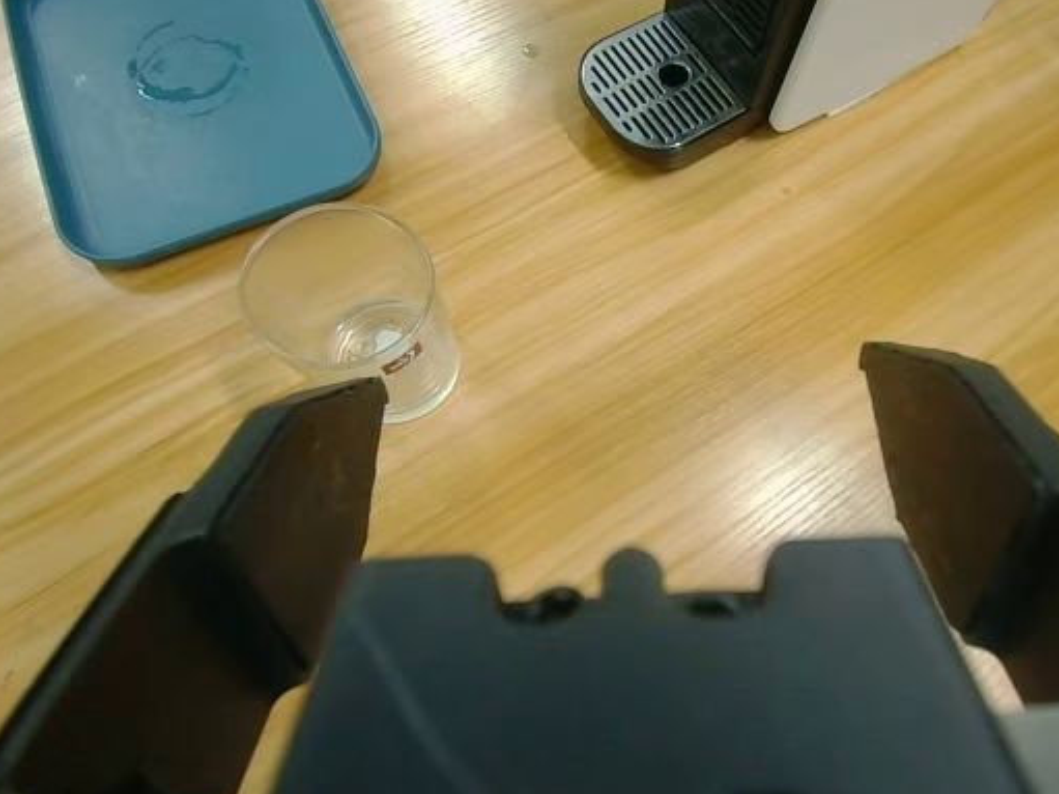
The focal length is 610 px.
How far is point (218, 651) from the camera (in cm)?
7.8
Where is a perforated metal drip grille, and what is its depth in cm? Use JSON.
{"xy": [657, 94], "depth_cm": 35.1}
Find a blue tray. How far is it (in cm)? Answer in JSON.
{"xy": [197, 106], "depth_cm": 34.7}
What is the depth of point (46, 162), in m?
0.321
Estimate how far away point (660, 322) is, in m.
0.338
